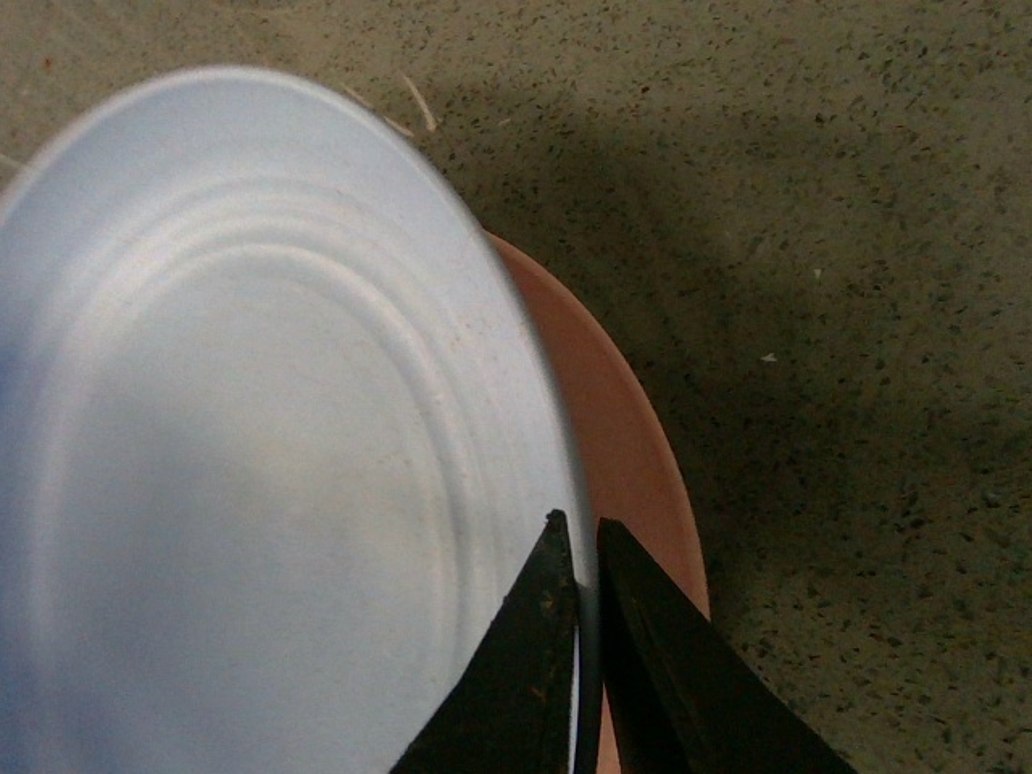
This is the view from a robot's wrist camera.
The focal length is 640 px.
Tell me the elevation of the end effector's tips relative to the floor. Approx. 68 mm
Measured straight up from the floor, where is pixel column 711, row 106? Approx. 0 mm
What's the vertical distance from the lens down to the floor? Approx. 166 mm
